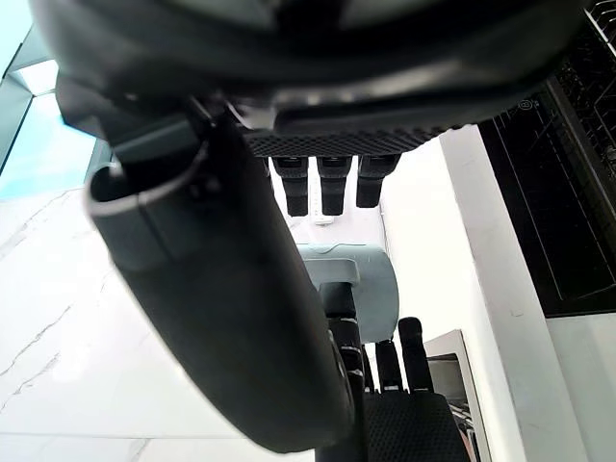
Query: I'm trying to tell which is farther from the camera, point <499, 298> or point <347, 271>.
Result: Point <499, 298>.
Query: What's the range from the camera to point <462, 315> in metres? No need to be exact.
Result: 0.29 m.
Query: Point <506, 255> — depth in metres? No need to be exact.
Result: 0.23 m.
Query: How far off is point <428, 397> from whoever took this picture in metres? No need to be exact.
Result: 0.19 m.
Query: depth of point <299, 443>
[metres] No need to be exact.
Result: 0.08 m.
